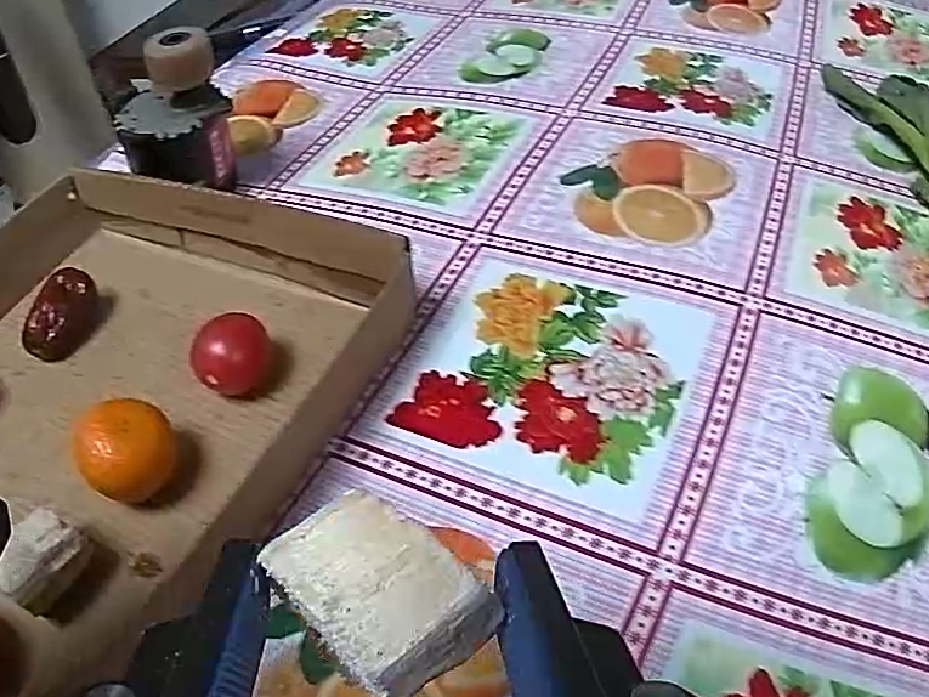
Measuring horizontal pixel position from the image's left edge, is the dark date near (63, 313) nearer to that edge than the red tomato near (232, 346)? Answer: yes
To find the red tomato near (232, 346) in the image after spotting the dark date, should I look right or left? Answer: right
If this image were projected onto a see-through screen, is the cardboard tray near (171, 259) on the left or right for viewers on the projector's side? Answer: left
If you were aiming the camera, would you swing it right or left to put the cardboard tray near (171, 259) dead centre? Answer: left
